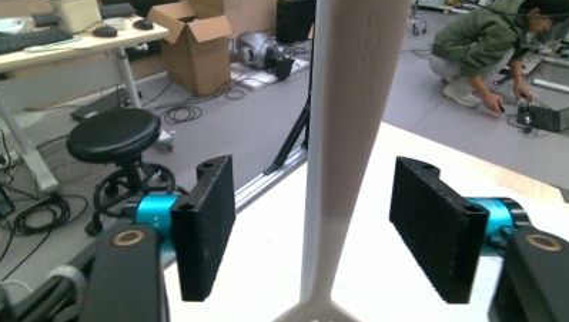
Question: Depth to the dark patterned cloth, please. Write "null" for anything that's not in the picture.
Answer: null

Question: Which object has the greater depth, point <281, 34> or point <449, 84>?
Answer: Of point <281, 34> and point <449, 84>, the one sitting further away is point <281, 34>.

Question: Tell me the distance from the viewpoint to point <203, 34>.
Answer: Seen from the camera, point <203, 34> lies at a depth of 195 centimetres.

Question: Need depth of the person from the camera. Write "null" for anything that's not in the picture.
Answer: The distance from the camera to the person is 197 centimetres.

